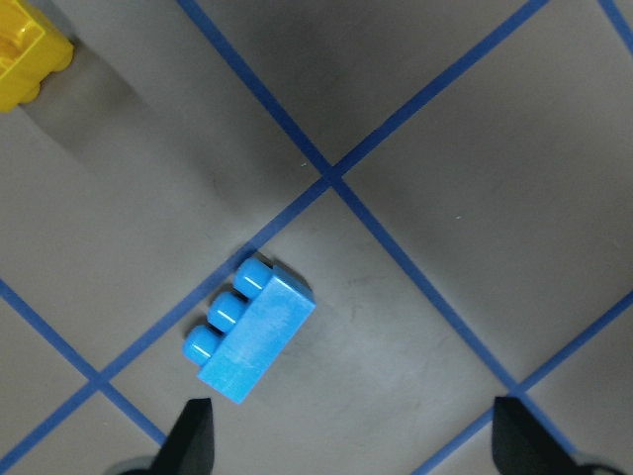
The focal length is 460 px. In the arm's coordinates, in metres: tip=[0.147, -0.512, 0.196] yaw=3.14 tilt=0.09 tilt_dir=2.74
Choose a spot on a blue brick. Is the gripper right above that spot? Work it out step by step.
Blue brick: at (251, 331)
Going straight down, the gripper lands at: (316, 277)
Error right in the image: about -0.049 m
Error up in the image: about -0.028 m
Image right, in the arm's axes = (cos(yaw), sin(yaw)) = (cos(3.14), sin(3.14)) = (-1.000, 0.002)
Image up, in the arm's axes = (-sin(yaw), cos(yaw)) = (-0.002, -1.000)
Move = error right * image right + error up * image up = -0.049 * (-1.000, 0.002) + (-0.028) * (-0.002, -1.000) = (0.049, 0.028) m
New position = tip + move = (0.147, -0.512) + (0.049, 0.028) = (0.196, -0.484) m
Length of the move = sqrt(0.049^2 + 0.028^2) = 0.056 m
Lined up (within 0.02 m)? 0.056 >= 0.02, so no
